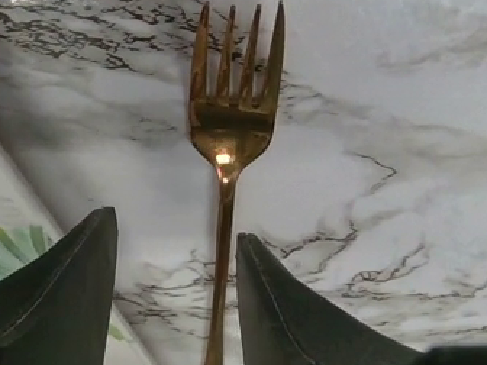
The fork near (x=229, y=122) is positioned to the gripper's right.
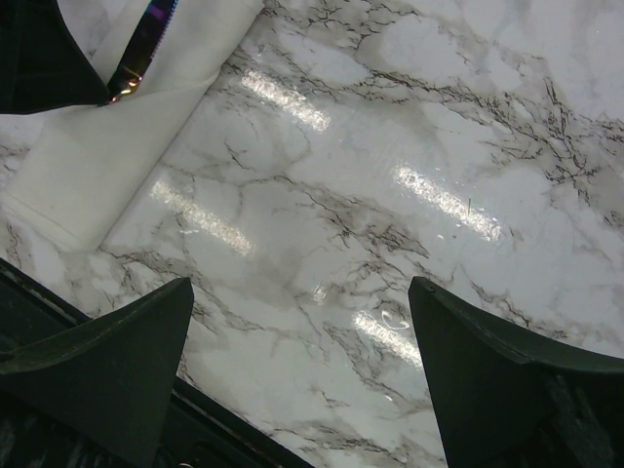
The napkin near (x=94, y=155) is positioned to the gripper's left.
